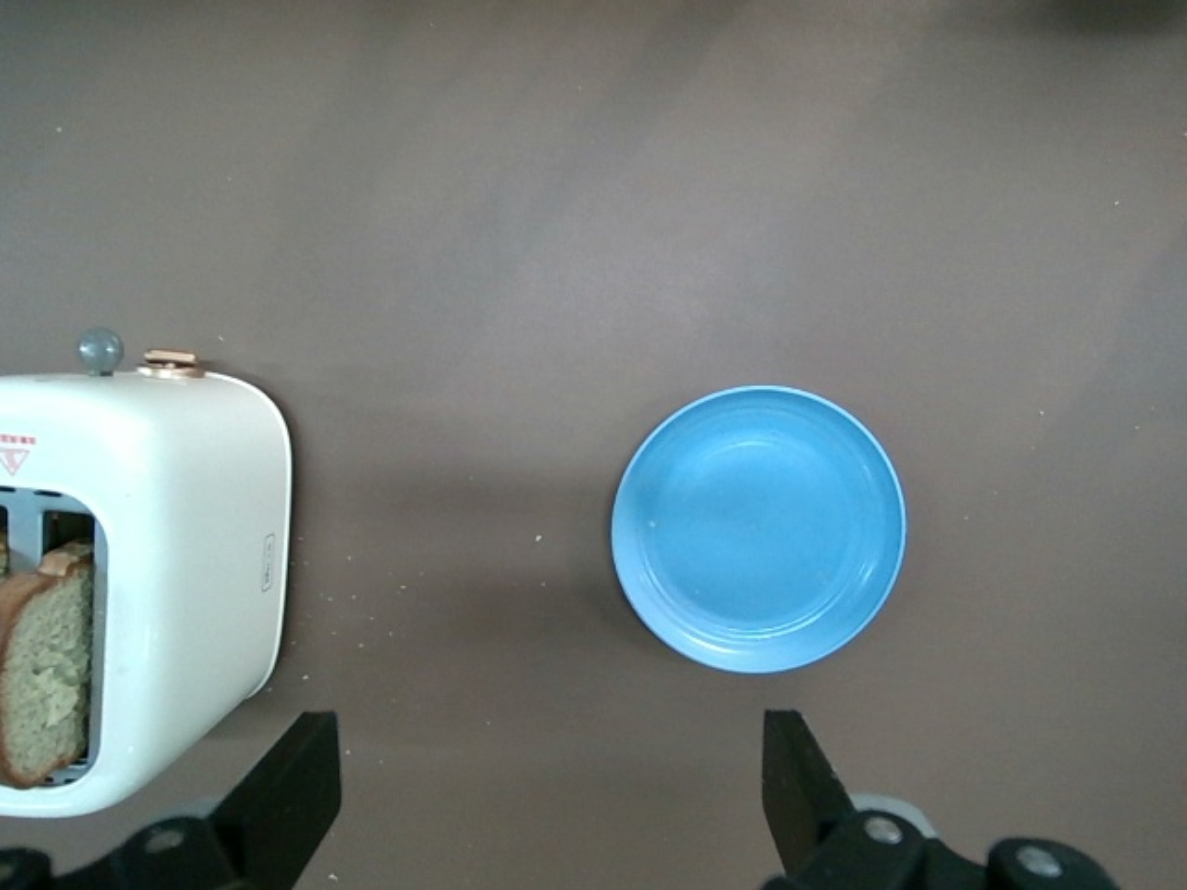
For a person standing where the camera is and facing the same way, which hand, right or left, is farther from the toaster? -> right
If the camera turned toward the toaster and badly overshot, from which edge of the view would the toaster leave, left or right? -> right
